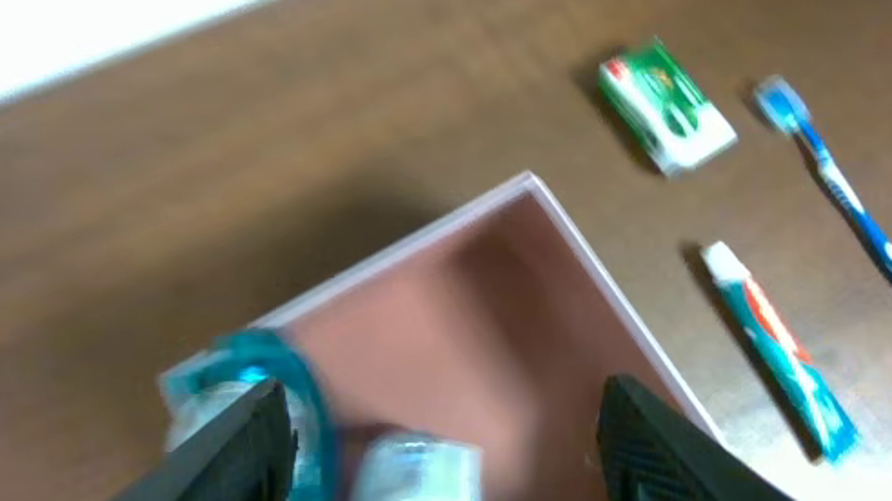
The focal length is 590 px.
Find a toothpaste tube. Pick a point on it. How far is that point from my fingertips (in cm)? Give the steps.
Where the fingertips would meet: at (445, 407), depth ≈ 9.5 cm
Toothpaste tube: at (823, 416), depth ≈ 36.0 cm
Forward = object depth - fingertip depth = 36.0 - 9.5 = 26.5 cm
Right of the fingertips ≈ 23.0 cm
Down from the fingertips ≈ 10.0 cm
Straight-line distance = √(forward² + right² + down²) = √(26.5² + 23.0² + 10.0²) = 36.5 cm
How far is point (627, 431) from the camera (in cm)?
8.2
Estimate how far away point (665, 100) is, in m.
0.41
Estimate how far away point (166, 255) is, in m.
0.35
